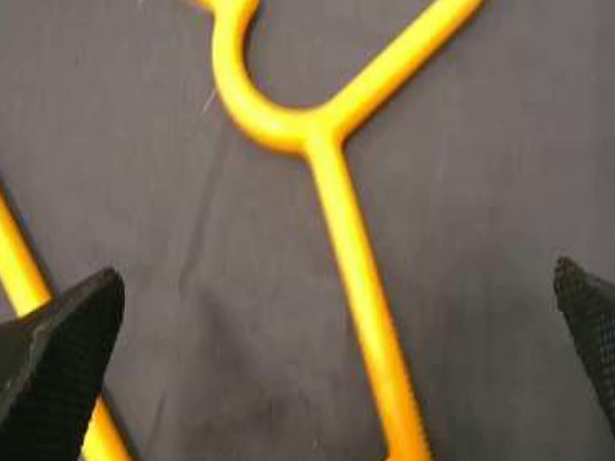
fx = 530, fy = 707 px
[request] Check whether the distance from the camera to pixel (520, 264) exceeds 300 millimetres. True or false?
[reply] false
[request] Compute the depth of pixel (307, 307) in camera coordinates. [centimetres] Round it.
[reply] 17 centimetres
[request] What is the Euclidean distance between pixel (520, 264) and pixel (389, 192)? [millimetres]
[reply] 46 millimetres
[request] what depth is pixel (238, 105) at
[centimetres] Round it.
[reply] 18 centimetres
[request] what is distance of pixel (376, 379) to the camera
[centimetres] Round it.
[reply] 16 centimetres
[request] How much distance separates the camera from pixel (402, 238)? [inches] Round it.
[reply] 7 inches
